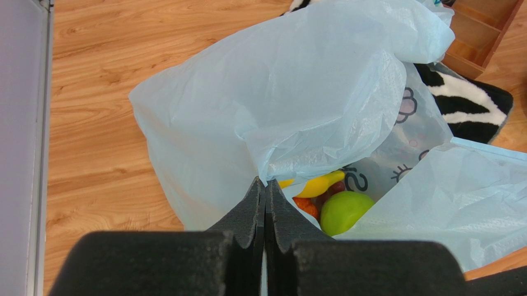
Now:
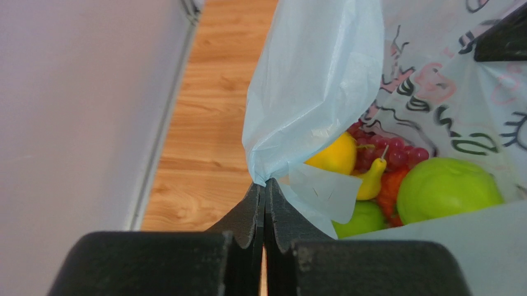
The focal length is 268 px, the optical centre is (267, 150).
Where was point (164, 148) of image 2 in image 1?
[49, 169]
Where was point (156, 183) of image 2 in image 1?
[51, 214]
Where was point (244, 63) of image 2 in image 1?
[125, 48]
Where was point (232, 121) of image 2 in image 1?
[127, 118]
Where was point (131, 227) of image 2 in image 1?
[36, 274]
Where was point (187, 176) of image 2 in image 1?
[88, 194]
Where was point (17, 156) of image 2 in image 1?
out of view
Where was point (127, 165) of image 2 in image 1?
[4, 203]
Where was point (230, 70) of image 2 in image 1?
[111, 60]
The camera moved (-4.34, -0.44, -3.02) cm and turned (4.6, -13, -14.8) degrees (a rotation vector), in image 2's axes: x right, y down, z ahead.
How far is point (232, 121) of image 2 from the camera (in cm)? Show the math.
Match in image 1: (127, 118)
Lens distortion: small
Without the rotation = (127, 118) rotated by (-4.6, 13, 14.8) degrees = (206, 117)
Shift in x = 206 - 232 = -26 px
Pixels from centre = 206 - 267 = -61 px
Depth = (focal length * move right - pixels from centre * move ahead) / shift = (268 * (-4.34) - (-61) * (-3.02)) / (-26) = (-1163.12 - 184.22) / (-26) = -1347.34 / (-26) = 51.8 cm
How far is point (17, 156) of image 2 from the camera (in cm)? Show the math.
Match in image 1: out of view, so can't triangulate
Estimated depth: about 31.1 cm
